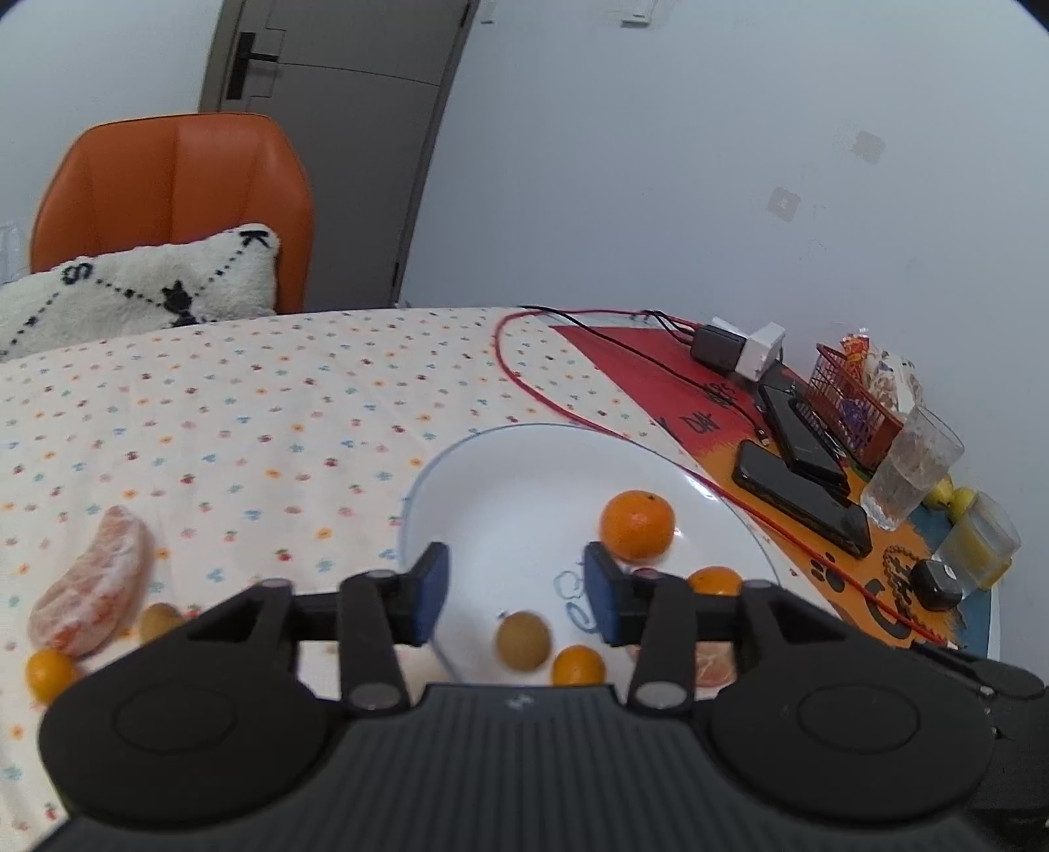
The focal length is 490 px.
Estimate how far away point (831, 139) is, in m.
0.591
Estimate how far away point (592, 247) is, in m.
1.095
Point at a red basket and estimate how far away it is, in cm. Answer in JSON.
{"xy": [843, 404], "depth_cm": 56.5}
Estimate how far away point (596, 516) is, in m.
0.288
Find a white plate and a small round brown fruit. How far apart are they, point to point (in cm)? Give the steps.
White plate: pixel (515, 498), depth ~ 27.3 cm
Small round brown fruit: pixel (522, 637), depth ~ 18.8 cm
Difference in the image plane ~ 4.8 cm
Depth difference = 27.3 - 18.8 = 8.5 cm
Distance = sqrt(difference in the image plane**2 + depth difference**2) = sqrt(4.8**2 + 8.5**2) = 9.8 cm
